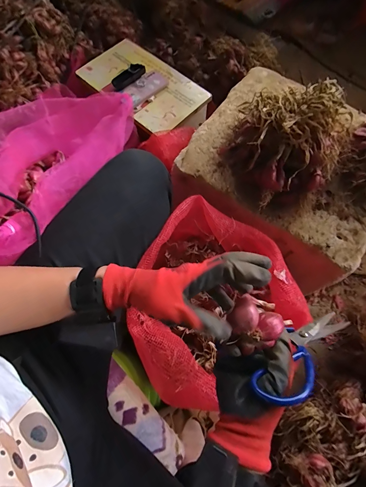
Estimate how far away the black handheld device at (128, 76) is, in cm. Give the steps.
Edges: (114, 90), (144, 65)
Actual span parallel to the image plane ≈ 11.7 cm
Span in pixels = √((144 - 114)² + (90 - 65)²) = 39 px
Focal length ≈ 270 px
Distance from the camera = focal length · actual span / span in pixels = 270 · 11.7 / 39 = 81.0 cm
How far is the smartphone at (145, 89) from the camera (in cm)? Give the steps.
Edges: (133, 105), (167, 80)
Actual span parallel to the image plane ≈ 12.9 cm
Span in pixels = √((167 - 133)² + (105 - 80)²) = 42 px
Distance from the camera = focal length · actual span / span in pixels = 270 · 12.9 / 42 = 82.9 cm
